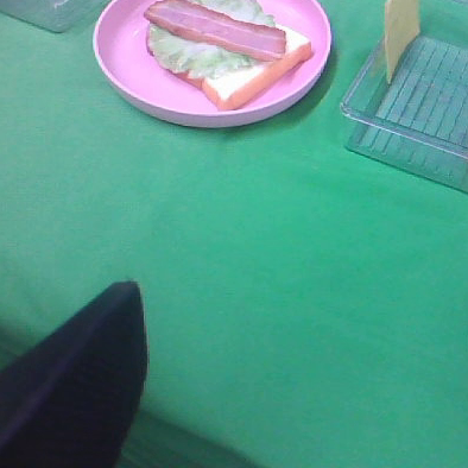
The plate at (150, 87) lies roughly 416 mm from the fingertips.
